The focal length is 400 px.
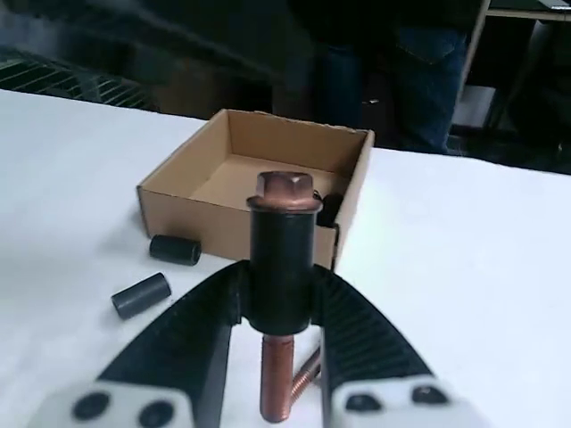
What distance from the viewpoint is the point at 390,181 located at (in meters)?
0.406

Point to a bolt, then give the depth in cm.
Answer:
(283,189), 11.3 cm

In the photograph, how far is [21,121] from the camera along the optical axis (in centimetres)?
48.3

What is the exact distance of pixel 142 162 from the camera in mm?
417

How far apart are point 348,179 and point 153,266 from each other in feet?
0.661

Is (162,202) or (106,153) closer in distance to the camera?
(162,202)

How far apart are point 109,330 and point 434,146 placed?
91.0cm

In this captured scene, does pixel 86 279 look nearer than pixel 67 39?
No

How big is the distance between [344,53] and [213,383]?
34.49 inches

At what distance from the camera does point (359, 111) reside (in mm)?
999

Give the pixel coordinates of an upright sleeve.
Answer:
(279, 240)

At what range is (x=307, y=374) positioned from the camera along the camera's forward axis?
223mm

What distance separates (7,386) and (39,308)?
56 millimetres

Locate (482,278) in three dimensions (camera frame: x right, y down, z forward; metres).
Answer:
(0.140, 0.048, 0.300)

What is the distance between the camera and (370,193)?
1.270 feet

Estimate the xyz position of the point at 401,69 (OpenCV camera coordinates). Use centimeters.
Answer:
(23.1, -31.1, 87.0)

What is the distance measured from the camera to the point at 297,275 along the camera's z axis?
12.0cm

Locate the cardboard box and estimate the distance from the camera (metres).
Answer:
(223, 224), 0.287 metres

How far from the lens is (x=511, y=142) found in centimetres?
189.9

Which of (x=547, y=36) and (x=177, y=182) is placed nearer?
(x=177, y=182)
